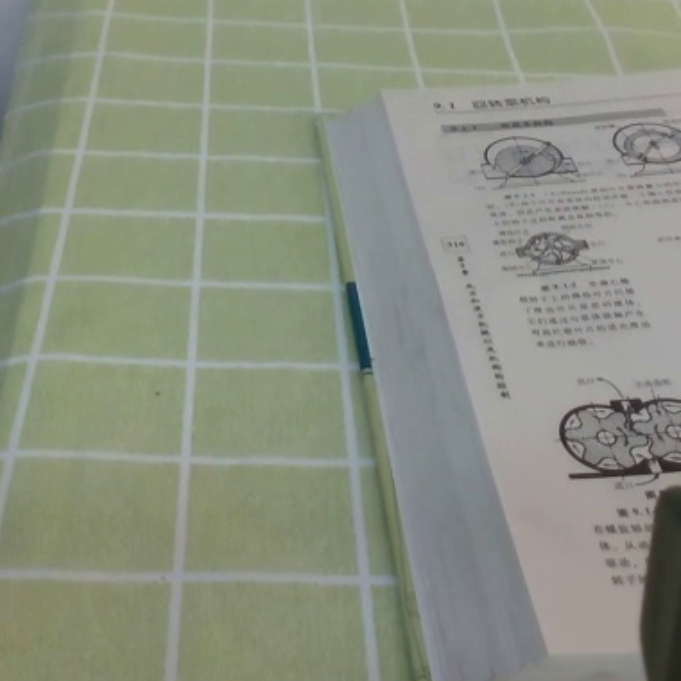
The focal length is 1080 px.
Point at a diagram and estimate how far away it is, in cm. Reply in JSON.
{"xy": [511, 160], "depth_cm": 42.1}
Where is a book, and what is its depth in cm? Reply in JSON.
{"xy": [619, 282], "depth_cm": 36.0}
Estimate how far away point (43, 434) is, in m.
0.322
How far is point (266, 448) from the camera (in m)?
0.323
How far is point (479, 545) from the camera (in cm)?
28.0
